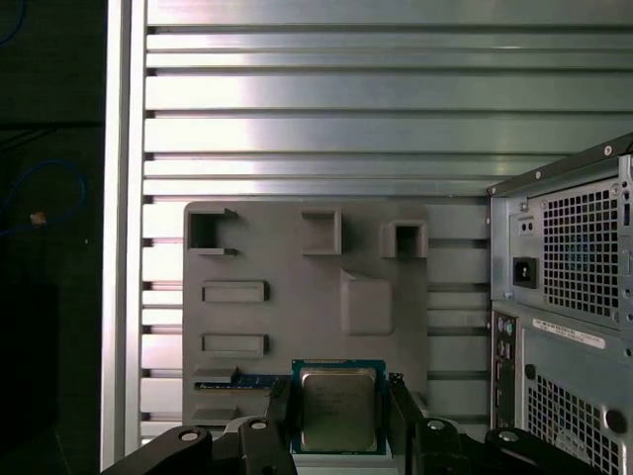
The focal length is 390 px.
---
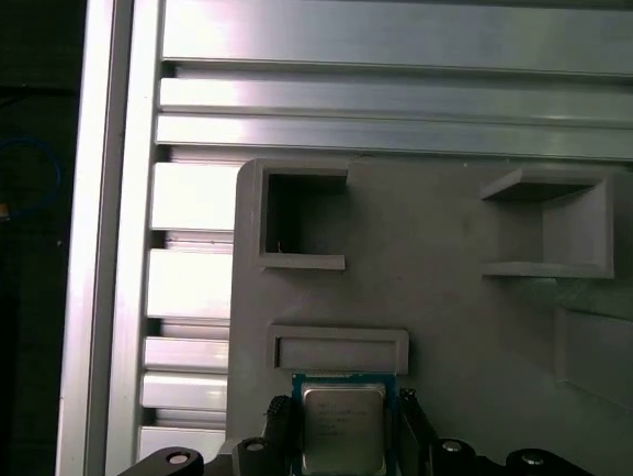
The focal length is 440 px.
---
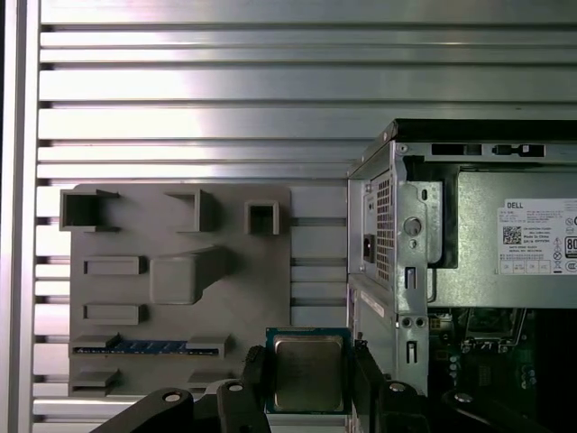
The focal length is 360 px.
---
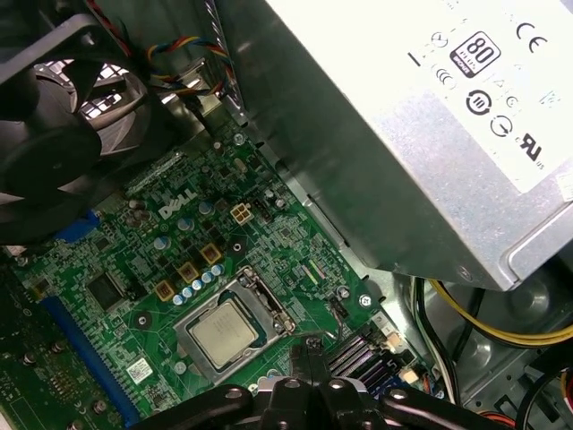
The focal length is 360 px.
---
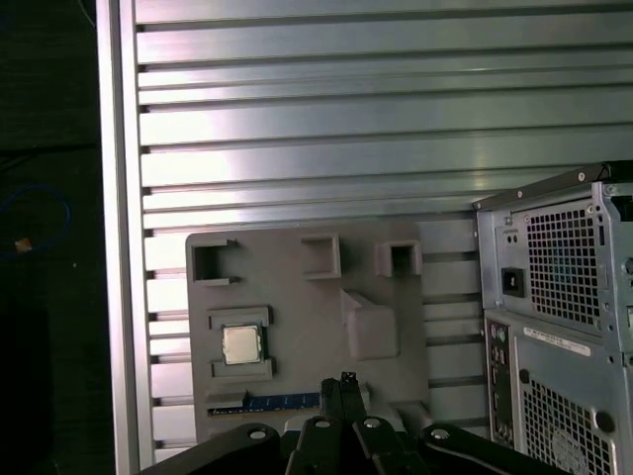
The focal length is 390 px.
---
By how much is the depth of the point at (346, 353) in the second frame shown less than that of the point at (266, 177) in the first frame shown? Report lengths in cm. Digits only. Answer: 18.3
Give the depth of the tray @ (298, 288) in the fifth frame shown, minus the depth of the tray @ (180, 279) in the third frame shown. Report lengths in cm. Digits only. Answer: 15.4
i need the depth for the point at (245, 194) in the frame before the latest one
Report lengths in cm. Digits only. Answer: 22.9
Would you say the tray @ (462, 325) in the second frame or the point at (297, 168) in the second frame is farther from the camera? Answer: tray @ (462, 325) in the second frame
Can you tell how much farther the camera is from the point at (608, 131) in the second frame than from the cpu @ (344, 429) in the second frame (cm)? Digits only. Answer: 5.0
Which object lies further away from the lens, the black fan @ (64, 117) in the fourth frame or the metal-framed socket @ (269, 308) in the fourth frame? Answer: metal-framed socket
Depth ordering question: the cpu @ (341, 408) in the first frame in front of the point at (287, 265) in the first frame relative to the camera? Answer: Yes.
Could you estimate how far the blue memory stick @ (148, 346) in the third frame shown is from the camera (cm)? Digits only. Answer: 33.5
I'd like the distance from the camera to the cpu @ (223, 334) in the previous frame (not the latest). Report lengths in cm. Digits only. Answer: 21.5
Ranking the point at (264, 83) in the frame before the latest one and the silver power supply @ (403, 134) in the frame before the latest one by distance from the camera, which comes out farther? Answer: point at (264, 83) in the frame before the latest one
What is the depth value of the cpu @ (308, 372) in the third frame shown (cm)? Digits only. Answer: 14.7
